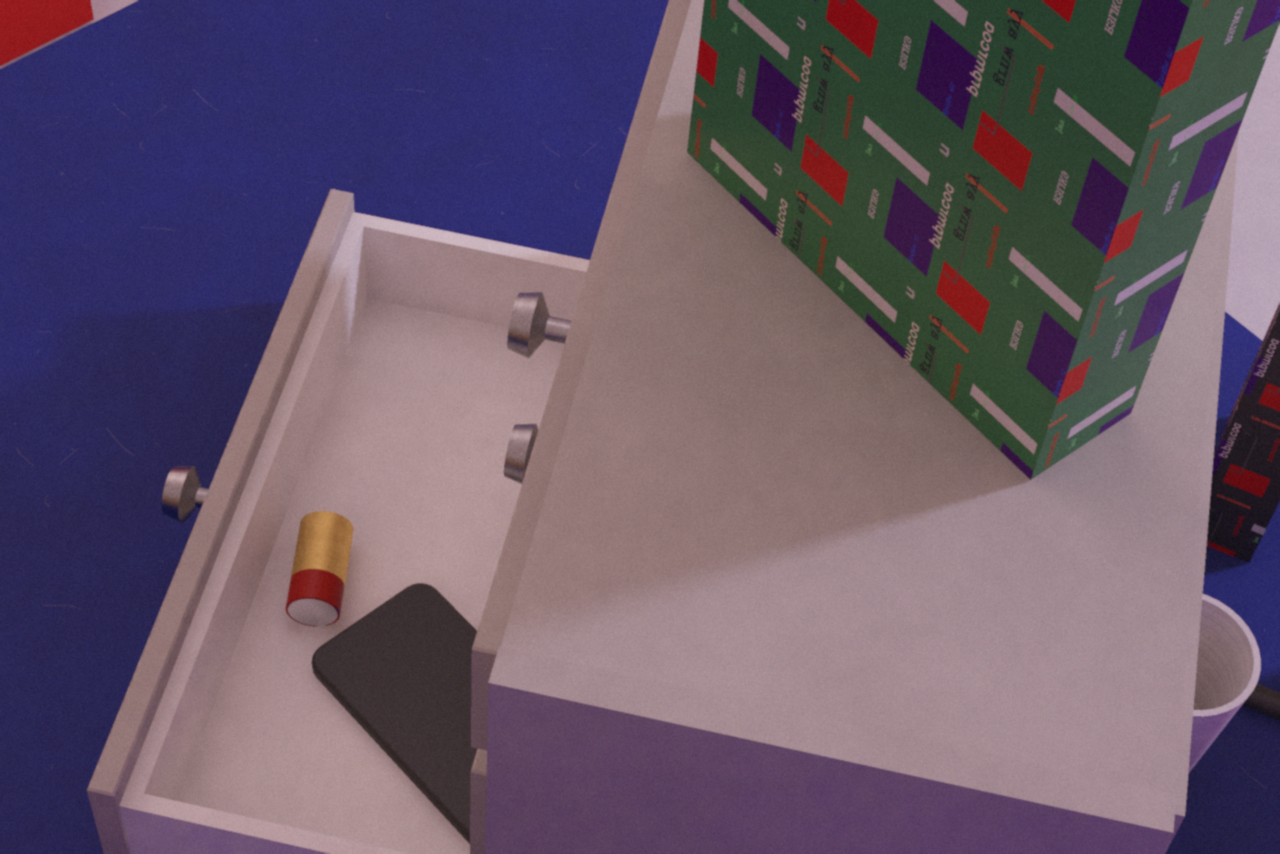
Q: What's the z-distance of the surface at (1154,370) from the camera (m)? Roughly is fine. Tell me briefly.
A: Looks like 0.90 meters.
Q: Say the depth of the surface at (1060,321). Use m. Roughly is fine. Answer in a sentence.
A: The depth is 0.80 meters.
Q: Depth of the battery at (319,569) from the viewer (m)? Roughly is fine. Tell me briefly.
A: Depth: 1.10 meters.
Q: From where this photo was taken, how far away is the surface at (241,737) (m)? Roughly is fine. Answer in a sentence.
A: I'd estimate 1.08 meters.
